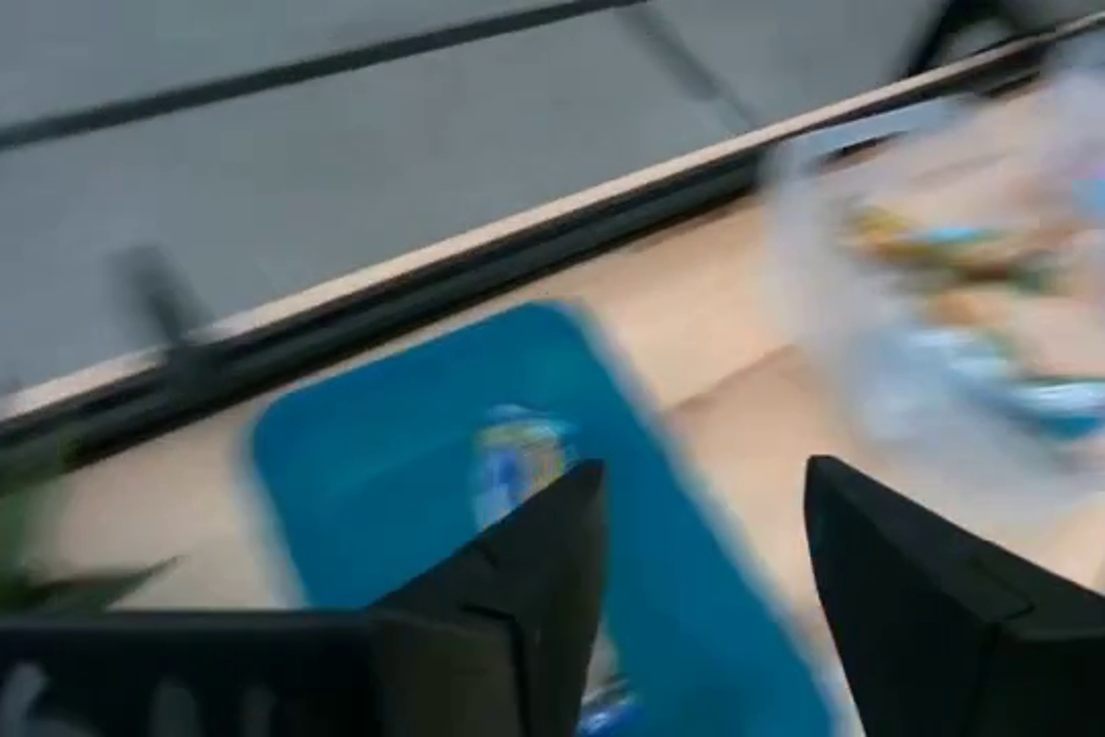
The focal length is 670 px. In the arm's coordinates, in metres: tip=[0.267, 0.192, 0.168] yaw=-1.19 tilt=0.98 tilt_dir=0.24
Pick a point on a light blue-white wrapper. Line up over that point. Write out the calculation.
Light blue-white wrapper: pixel (518, 455)
Spot straight below the gripper: (591, 684)
Gap right in the picture ≈ -0.037 m
Gap up in the picture ≈ 0.088 m
Picture right, in the arm's axes = (cos(yaw), sin(yaw)) = (cos(-1.19), sin(-1.19)) = (0.372, -0.928)
Picture up, in the arm's axes = (-sin(yaw), cos(yaw)) = (0.928, 0.372)
Move = gap right × picture right + gap up × picture up = -0.037 × (0.372, -0.928) + 0.088 × (0.928, 0.372) = (0.068, 0.067) m
Goal = tip + move = (0.267, 0.192) + (0.068, 0.067) = (0.335, 0.259) m
Length of the move = √(0.068² + 0.067²) = 0.095 m
Already lined up (within 0.02 m)? 0.095 ≥ 0.02, so no
